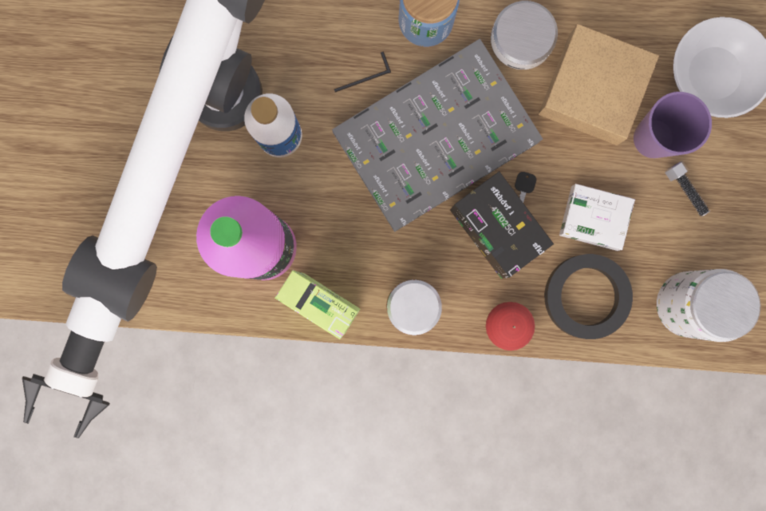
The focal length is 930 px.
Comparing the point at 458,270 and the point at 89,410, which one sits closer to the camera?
the point at 89,410

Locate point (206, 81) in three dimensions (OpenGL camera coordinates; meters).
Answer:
(-0.197, 0.195, -1.038)

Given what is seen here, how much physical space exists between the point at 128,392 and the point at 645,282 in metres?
1.323

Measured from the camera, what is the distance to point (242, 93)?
1.212 metres

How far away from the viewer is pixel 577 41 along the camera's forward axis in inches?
47.21

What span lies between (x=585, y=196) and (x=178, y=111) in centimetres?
53.1

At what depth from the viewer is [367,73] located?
1251 millimetres

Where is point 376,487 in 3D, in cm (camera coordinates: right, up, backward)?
(-1.6, -53.0, -212.7)

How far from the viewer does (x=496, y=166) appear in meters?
1.221

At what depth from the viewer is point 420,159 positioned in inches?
48.06

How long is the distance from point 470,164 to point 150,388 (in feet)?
3.931

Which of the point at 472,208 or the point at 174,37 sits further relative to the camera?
the point at 472,208

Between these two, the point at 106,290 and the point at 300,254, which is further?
the point at 300,254

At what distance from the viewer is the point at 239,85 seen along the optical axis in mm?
1121

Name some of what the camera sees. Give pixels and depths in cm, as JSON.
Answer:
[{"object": "hex key", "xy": [369, 77], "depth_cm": 124.6}, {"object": "cup", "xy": [673, 126], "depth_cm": 123.2}]

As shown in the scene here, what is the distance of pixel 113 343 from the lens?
213.8 cm

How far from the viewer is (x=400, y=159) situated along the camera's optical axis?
1.221m

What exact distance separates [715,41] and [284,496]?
54.60 inches
